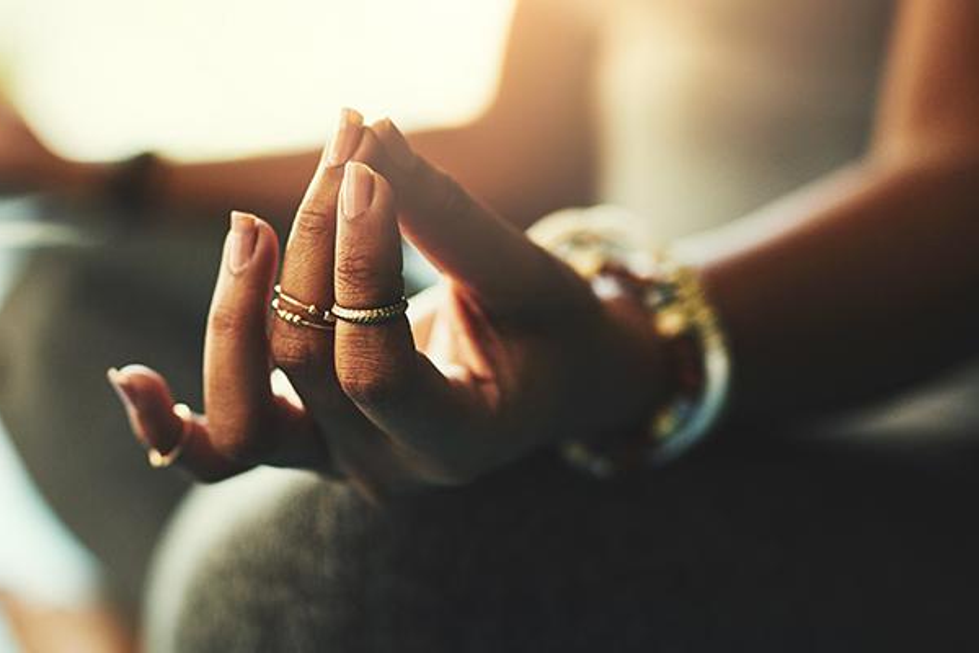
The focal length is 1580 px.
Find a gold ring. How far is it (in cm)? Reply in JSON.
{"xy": [371, 312], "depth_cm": 34.9}
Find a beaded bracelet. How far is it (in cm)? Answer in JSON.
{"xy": [671, 317], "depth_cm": 47.8}
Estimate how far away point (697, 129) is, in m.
0.604
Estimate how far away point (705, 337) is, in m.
0.476
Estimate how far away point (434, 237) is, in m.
0.374
